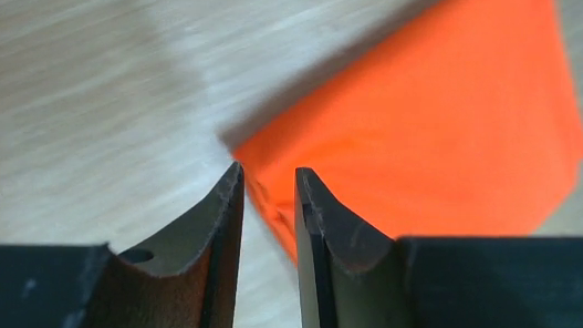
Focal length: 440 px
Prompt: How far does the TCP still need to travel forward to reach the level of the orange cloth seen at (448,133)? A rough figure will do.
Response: Around 3in to go.

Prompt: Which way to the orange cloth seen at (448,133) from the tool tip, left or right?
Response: Right!

